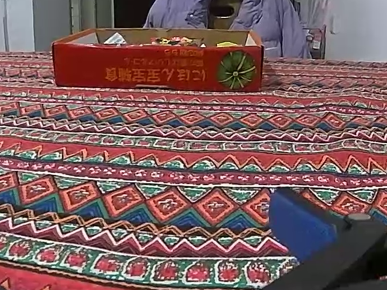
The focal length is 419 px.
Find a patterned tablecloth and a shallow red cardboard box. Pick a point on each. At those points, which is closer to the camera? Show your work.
Patterned tablecloth: at (189, 134), depth: about 44.7 cm
Shallow red cardboard box: at (157, 66), depth: about 62.2 cm
Comparison: 44.7 < 62.2
Answer: patterned tablecloth
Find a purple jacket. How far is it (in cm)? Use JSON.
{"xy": [272, 16], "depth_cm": 140.5}
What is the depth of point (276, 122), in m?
0.479
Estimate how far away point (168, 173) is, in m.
0.351
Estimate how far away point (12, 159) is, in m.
0.387
